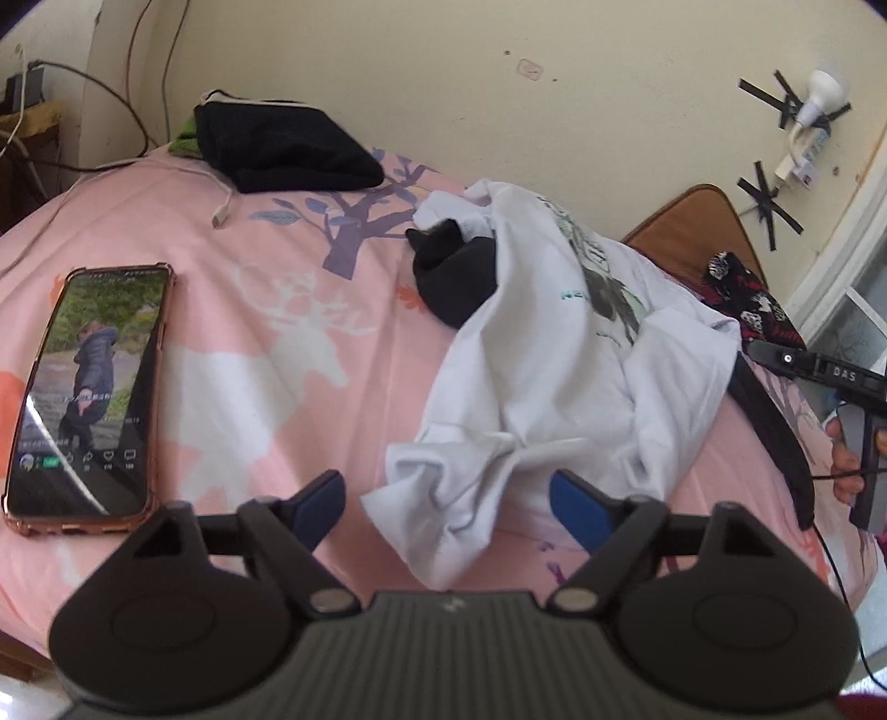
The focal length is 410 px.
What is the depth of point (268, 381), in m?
0.182
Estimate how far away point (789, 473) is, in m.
0.321
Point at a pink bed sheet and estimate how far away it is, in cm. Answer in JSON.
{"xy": [266, 344], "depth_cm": 20.0}
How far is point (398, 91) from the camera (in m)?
0.467
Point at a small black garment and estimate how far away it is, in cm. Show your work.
Position in the image: (455, 277)
Edges: (415, 282), (496, 265)
Apparent span = sqrt((496 - 415)**2 + (282 - 265)**2) = 83 px
True span ~ 5.8 cm
Distance from the camera = focal length * true span / apparent span = 410 * 5.8 / 83 = 28.7 cm
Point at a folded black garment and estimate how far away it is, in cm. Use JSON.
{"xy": [289, 150], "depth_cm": 33.1}
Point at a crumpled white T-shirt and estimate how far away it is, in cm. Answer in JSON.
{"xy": [555, 355], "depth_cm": 24.6}
